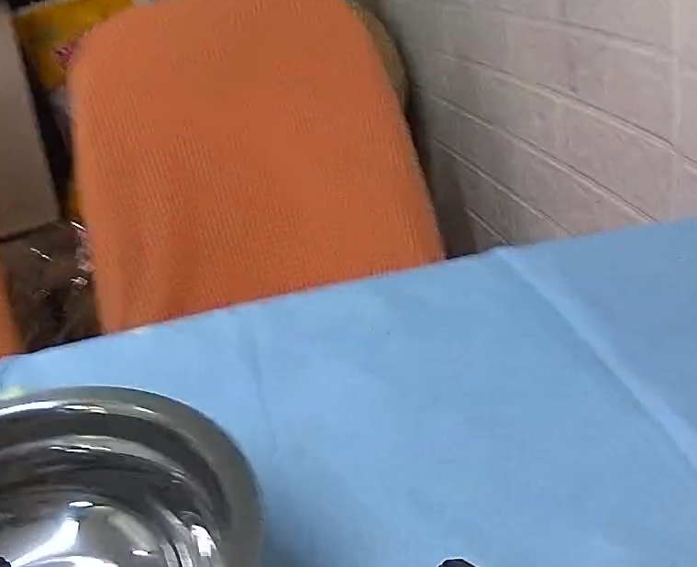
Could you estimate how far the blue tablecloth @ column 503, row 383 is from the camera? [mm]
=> I'd say 254mm.
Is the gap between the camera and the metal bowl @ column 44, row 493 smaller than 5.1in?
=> No
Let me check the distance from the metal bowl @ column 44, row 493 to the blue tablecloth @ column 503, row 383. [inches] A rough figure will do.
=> I'd say 7in.
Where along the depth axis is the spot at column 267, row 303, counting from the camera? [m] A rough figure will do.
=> I'd say 0.33m.
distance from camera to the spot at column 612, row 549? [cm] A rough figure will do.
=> Around 18cm.
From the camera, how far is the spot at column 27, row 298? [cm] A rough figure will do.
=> The camera is 87cm from the spot at column 27, row 298.
